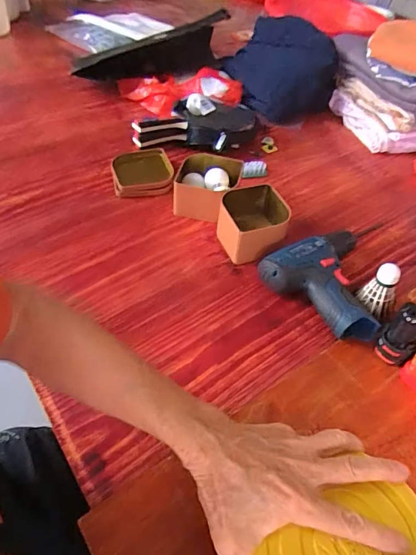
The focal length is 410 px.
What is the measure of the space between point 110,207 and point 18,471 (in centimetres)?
40.1

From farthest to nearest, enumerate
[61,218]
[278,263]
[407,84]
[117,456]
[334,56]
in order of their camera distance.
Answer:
[334,56]
[407,84]
[61,218]
[278,263]
[117,456]

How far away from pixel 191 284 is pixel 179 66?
2.119 feet

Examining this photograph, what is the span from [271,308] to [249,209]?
7.90 inches

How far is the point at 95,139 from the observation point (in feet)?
2.676

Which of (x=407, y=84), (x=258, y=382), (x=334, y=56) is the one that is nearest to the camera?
(x=258, y=382)

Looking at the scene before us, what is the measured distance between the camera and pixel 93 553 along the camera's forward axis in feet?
1.171

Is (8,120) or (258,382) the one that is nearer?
(258,382)

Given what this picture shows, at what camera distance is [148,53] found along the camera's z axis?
0.935 m

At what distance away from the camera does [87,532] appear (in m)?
0.369

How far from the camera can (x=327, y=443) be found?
31.9 cm

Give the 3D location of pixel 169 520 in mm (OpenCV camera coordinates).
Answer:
(-34, 220, 372)

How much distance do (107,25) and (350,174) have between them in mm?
745

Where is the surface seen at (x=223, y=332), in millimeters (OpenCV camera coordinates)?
(21, 71, 525)

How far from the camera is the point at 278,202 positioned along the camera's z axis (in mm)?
658

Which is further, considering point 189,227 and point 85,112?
point 85,112

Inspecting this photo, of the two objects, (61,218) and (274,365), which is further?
(61,218)

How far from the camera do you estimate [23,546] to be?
1.269ft

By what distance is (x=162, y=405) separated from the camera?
312 mm

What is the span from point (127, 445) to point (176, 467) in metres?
0.057

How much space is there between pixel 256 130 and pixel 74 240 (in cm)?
44.0

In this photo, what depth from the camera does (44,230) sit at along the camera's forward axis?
628mm

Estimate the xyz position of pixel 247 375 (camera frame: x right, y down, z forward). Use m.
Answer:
(0.047, 0.117, 0.486)
